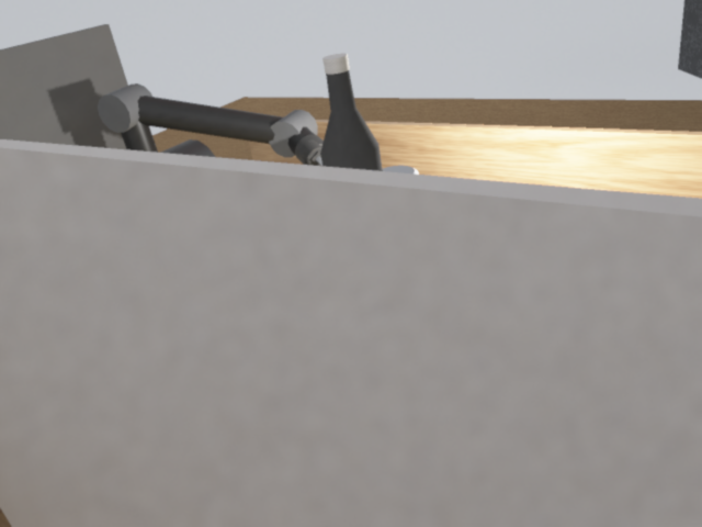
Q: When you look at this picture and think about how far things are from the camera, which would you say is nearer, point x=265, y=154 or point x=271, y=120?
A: point x=271, y=120
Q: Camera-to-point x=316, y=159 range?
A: 1.31 meters
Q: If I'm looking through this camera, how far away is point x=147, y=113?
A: 1.37 meters
